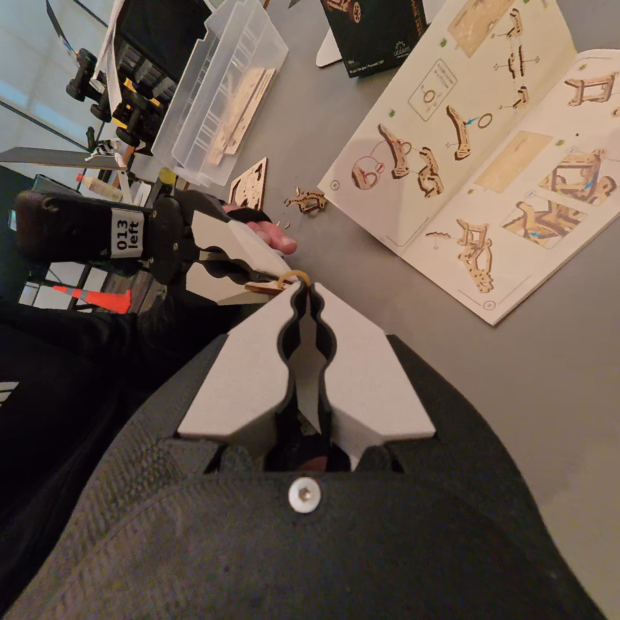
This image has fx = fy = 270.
1. Please verify whether the lens is less than 10 centimetres from the spot at pixel (366, 280). Return a boolean.
false
2. How far back from the lens is the spot at pixel (19, 137)? No need to be exact. Write numbers in words.
three hundred forty-five centimetres
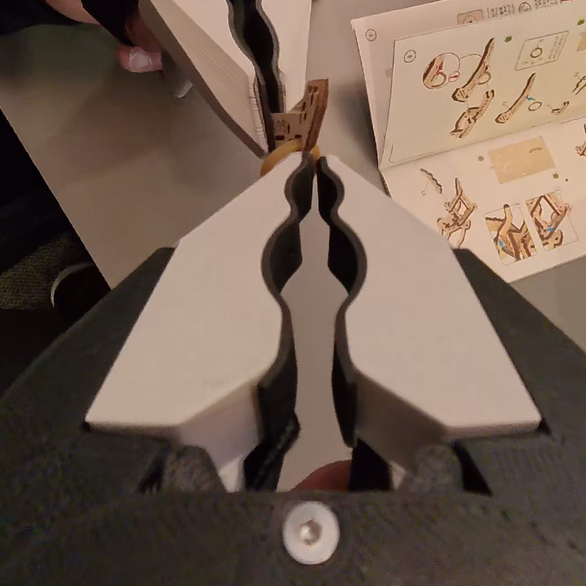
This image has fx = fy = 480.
3. Please verify whether the lens is less than 50 centimetres from the spot at pixel (142, 95). Return a boolean.
true
4. How far back from the lens is the spot at pixel (274, 106)? No need to be exact. Write numbers in words.
fifteen centimetres
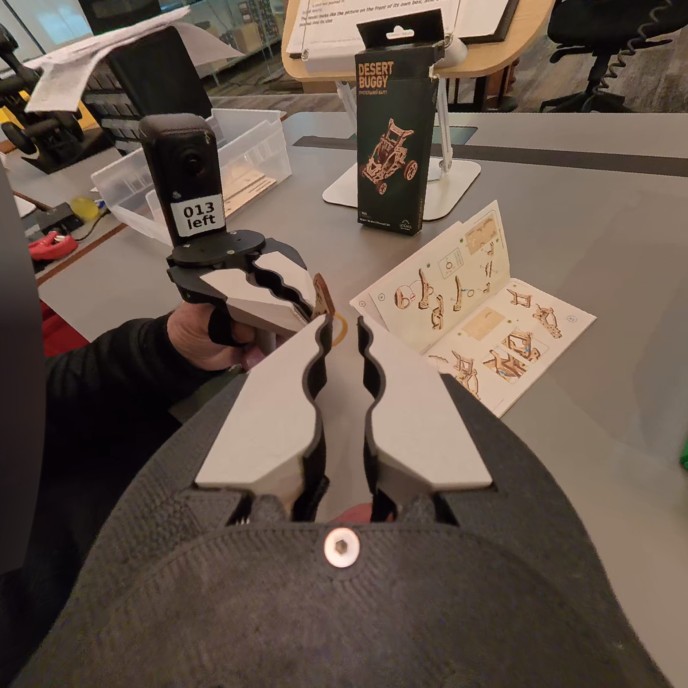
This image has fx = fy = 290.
5. Please verify whether the lens is less than 20 centimetres from the spot at pixel (465, 370). Return a boolean.
false
6. How far back from the lens is the spot at pixel (457, 608)? No need to be exact. Write numbers in words.
four centimetres
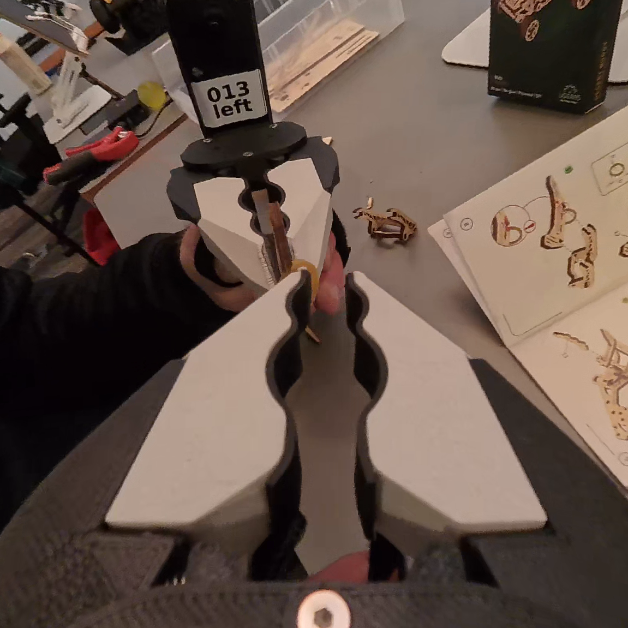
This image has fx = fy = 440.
7. Please verify whether the lens is less than 17 centimetres from the spot at pixel (539, 129). Return a boolean.
false
8. How far back from the lens is the spot at pixel (271, 376)? No need to be exact. Write numbers in words.
nine centimetres
